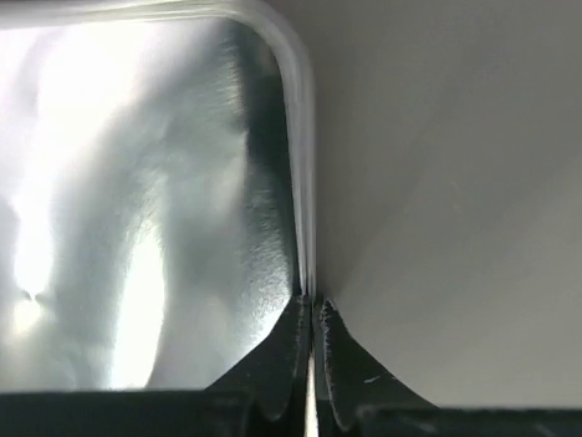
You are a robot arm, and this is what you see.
does point (443, 255) exceed 100 millimetres in distance from the camera
1) No 2) Yes
2
does point (311, 71) exceed 50 millimetres in distance from the camera
1) No 2) Yes
2
does point (224, 264) exceed 330 millimetres in distance from the camera
1) Yes 2) No
2
does point (469, 280) exceed 200 millimetres in distance from the camera
1) No 2) Yes
1
does point (578, 293) exceed 90 millimetres in distance from the camera
1) Yes 2) No
1
does point (340, 352) exceed 200 millimetres in distance from the camera
1) No 2) Yes
1
Point (127, 30): more than 48 millimetres from the lens or not?
1) Yes 2) No
1
How far do you reckon point (340, 352) is from point (311, 71)?
1) 46 millimetres 2) 93 millimetres 3) 65 millimetres
3
